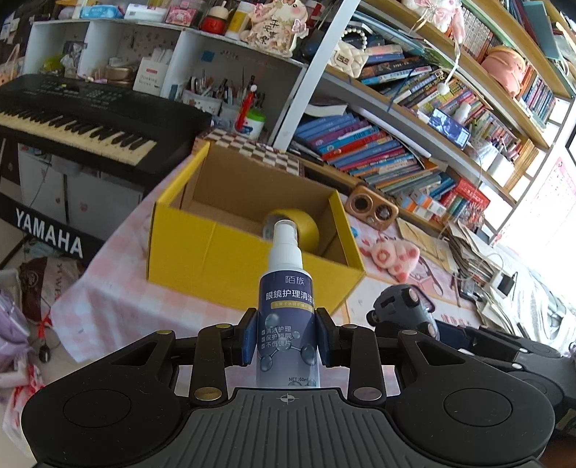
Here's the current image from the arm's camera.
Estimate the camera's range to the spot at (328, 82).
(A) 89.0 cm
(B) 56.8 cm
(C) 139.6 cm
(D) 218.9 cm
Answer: (A) 89.0 cm
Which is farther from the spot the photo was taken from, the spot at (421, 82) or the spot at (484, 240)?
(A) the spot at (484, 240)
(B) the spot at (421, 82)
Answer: (A) the spot at (484, 240)
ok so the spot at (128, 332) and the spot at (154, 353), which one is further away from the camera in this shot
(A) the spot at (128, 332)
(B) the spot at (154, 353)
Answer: (A) the spot at (128, 332)
